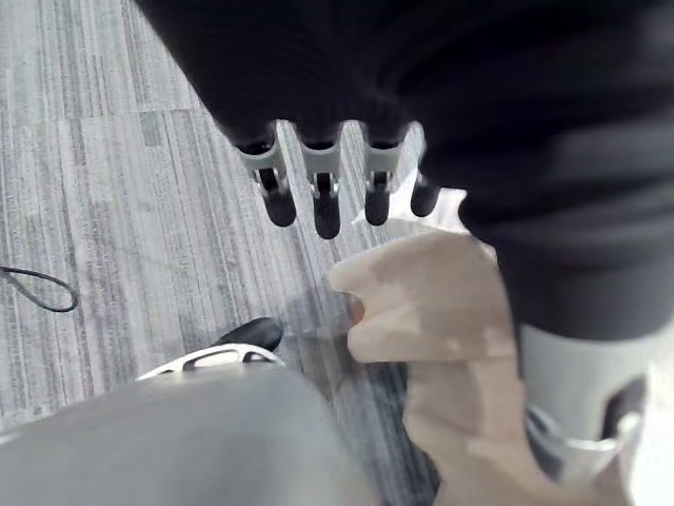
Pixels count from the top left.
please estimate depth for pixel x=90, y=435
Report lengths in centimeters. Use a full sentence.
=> From the viewpoint of this photo, pixel x=90, y=435 is 15.3 cm away.
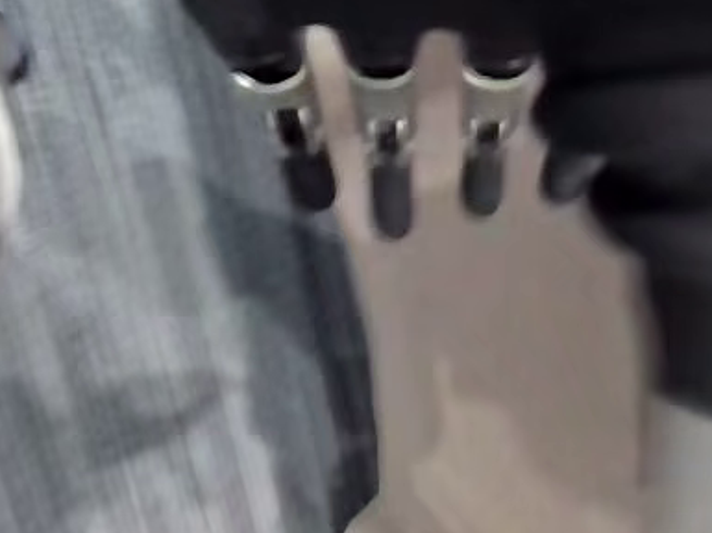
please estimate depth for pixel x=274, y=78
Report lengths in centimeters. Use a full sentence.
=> From the viewpoint of this photo, pixel x=274, y=78 is 10.2 cm away.
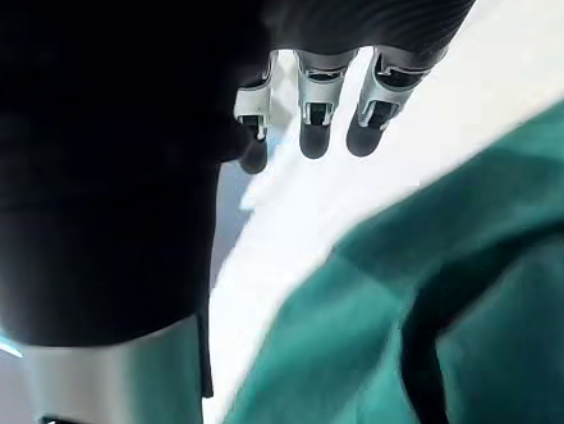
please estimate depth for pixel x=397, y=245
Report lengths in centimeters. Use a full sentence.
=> From the viewpoint of this photo, pixel x=397, y=245 is 17.2 cm away.
